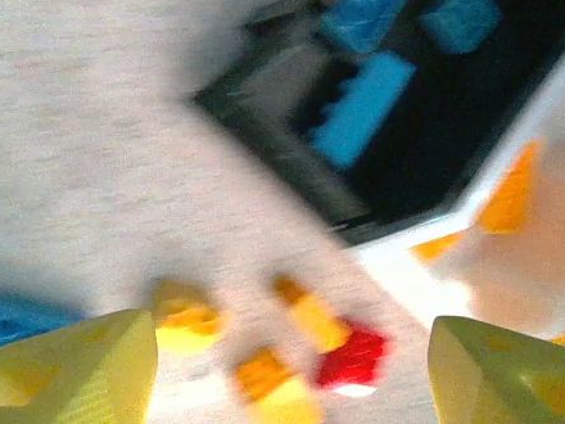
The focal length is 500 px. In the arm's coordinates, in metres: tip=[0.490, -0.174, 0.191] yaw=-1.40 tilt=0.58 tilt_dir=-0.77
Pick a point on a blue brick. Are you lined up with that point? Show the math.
Blue brick: at (360, 106)
Where the gripper would land: (129, 180)
Offset right in the picture ~ 0.113 m
Offset up in the picture ~ 0.035 m
Picture right, in the arm's axes = (cos(yaw), sin(yaw)) = (cos(-1.40), sin(-1.40)) = (0.170, -0.985)
Picture up, in the arm's axes = (-sin(yaw), cos(yaw)) = (0.985, 0.170)
Move = offset right * picture right + offset up * picture up = 0.113 * (0.170, -0.985) + 0.035 * (0.985, 0.170) = (0.054, -0.105) m
New position = tip + move = (0.490, -0.174) + (0.054, -0.105) = (0.544, -0.279) m
Distance to move = sqrt(0.054**2 + (-0.105)**2) = 0.118 m
Lined up (within 0.02 m)? 0.118 >= 0.02, so no
